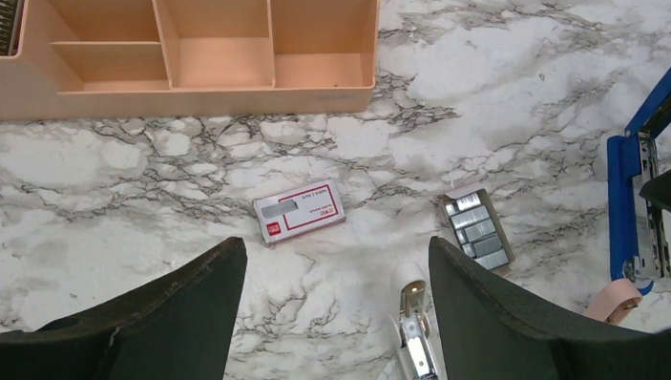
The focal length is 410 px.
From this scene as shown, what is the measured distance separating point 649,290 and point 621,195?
0.09m

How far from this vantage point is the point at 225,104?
1.154ft

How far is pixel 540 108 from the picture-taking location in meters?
0.40

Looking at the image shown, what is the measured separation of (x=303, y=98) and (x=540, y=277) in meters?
0.26

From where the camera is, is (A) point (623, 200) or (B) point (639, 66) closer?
(A) point (623, 200)

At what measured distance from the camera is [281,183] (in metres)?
0.36

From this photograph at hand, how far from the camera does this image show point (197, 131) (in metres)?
0.36

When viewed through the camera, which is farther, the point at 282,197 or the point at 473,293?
the point at 282,197

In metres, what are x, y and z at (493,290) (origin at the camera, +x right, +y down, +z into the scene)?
(0.036, 0.023, 0.092)

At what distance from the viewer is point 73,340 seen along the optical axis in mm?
60

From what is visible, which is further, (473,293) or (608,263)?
(608,263)

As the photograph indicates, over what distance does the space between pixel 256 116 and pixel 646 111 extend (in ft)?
1.15

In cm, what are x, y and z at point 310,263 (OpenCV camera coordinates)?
(-2.0, 6.0, 33.9)

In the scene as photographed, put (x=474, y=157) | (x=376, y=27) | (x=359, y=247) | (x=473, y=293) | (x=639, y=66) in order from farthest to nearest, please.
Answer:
(x=639, y=66)
(x=474, y=157)
(x=359, y=247)
(x=376, y=27)
(x=473, y=293)

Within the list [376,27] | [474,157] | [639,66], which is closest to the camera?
[376,27]

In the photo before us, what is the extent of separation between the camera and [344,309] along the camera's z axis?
0.33 meters

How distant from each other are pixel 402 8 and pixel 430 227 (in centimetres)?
22.7

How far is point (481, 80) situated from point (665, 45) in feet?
0.74

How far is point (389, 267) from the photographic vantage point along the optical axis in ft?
1.12

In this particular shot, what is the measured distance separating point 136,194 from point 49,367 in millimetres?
317

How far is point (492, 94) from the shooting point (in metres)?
0.40

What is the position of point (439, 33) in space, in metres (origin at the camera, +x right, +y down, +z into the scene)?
(0.105, -0.157, 0.413)

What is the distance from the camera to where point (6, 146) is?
0.35m
